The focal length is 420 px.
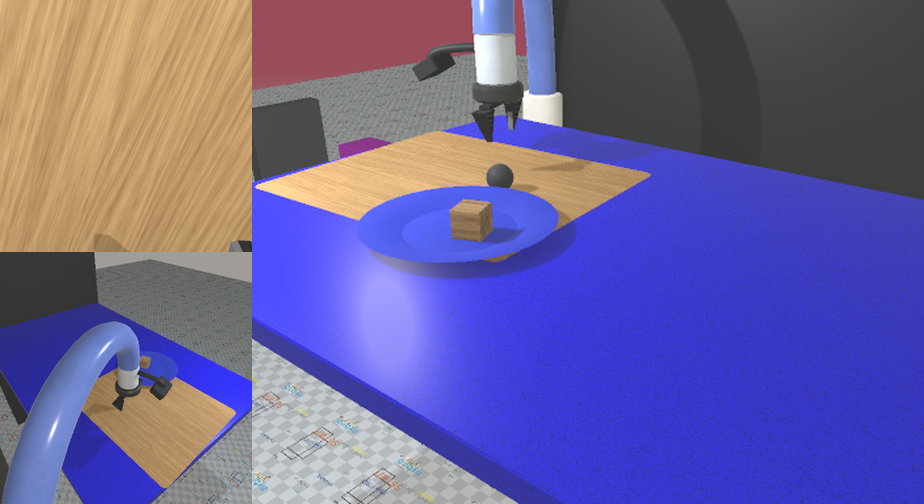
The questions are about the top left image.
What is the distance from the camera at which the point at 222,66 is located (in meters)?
0.16

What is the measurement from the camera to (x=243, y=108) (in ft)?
0.55

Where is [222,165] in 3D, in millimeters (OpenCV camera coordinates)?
(40, 17, 180)

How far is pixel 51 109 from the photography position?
0.520 feet

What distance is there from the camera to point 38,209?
183 millimetres

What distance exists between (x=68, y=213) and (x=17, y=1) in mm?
95

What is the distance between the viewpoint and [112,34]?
14.6 cm

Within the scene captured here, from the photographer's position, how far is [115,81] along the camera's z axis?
156 millimetres

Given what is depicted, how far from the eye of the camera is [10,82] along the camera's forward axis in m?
0.15

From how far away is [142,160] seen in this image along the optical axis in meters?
0.17

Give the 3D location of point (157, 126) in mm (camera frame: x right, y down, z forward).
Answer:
(12, 0, 167)

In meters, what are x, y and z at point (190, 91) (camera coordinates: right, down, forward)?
(0.024, -0.013, 0.161)

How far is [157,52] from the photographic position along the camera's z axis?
5.97 inches
